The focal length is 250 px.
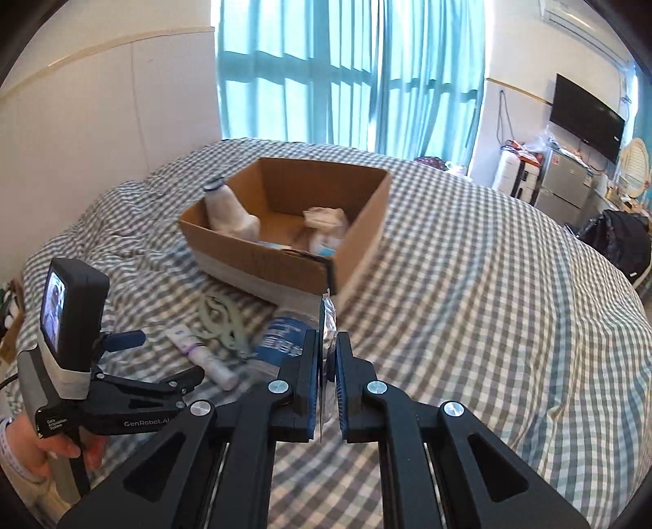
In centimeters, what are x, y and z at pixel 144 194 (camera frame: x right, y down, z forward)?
(-46.6, -20.3, 49.5)

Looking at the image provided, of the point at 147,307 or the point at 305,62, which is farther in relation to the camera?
the point at 305,62

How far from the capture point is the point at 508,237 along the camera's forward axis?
340mm

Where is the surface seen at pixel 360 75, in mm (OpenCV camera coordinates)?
(257, -1528, 1471)

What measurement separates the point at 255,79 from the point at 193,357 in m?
1.172

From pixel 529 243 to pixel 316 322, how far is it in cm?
38.6

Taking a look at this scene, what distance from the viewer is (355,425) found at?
0.061m

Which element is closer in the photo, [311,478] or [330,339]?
[330,339]

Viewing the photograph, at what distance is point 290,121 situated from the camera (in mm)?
1133

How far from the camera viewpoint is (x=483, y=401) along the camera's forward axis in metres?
0.177

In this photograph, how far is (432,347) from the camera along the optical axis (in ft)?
0.745

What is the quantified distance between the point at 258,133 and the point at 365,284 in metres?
1.083

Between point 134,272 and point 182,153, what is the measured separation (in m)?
0.574

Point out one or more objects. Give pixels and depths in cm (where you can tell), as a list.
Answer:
- green folding hanger (221, 317)
- TV (587, 110)
- blue-labelled jar (280, 345): 20.6 cm
- checked duvet (468, 305): 25.9 cm
- open cardboard box (359, 243): 24.4 cm
- thin teal packet (327, 322)

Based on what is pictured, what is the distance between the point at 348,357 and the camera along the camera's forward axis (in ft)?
0.292

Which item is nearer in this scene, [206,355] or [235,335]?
[206,355]

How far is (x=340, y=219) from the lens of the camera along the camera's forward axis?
0.351m

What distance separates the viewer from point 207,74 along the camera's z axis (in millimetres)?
599
